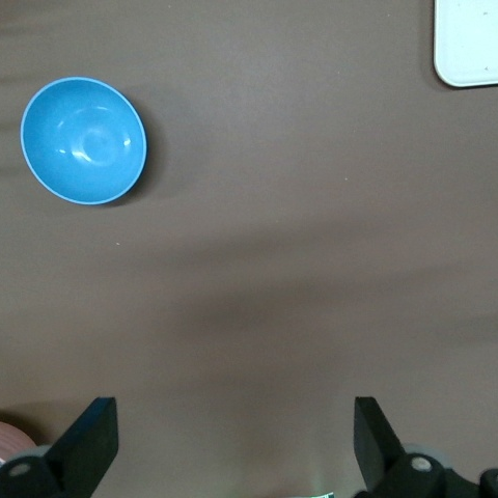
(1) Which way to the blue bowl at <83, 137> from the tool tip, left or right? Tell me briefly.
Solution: I'd say left.
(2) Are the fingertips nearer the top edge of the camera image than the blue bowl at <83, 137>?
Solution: No.
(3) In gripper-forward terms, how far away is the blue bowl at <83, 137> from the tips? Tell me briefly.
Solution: About 32.9 cm along the axis.
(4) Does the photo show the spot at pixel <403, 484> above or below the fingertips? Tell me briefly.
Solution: In the photo, the spot at pixel <403, 484> is below the fingertips.
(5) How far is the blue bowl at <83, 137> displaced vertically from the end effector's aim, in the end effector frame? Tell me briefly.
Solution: A correction of 17.3 cm up.
